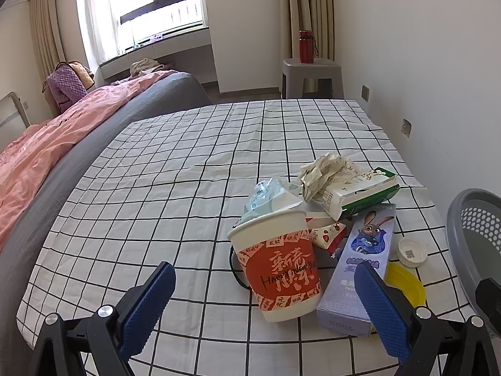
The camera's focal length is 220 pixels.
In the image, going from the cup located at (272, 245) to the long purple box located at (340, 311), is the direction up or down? down
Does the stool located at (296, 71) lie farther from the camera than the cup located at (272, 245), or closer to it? farther
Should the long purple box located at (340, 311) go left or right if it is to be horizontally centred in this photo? left
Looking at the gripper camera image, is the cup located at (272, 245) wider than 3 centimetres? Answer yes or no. yes
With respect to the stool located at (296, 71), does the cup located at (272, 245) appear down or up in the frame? down
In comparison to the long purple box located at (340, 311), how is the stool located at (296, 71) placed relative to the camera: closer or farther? farther
